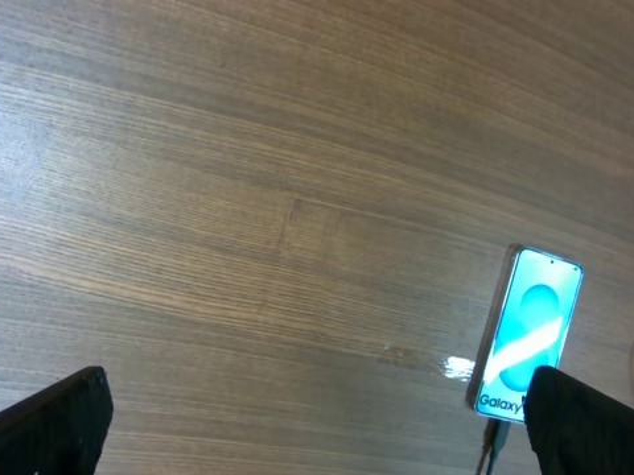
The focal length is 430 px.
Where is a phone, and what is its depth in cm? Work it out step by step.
Pixel: (546, 277)
Opposite edges: (504, 418), (552, 255)
Apparent size = √((552 - 504)² + (418 - 255)²) = 170 px
Actual size ≈ 14.6 cm
Depth = focal length · actual size / apparent size = 430 · 14.6 / 170 = 36.9 cm
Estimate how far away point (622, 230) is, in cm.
39.6
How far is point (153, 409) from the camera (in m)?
0.296
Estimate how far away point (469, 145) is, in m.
0.351
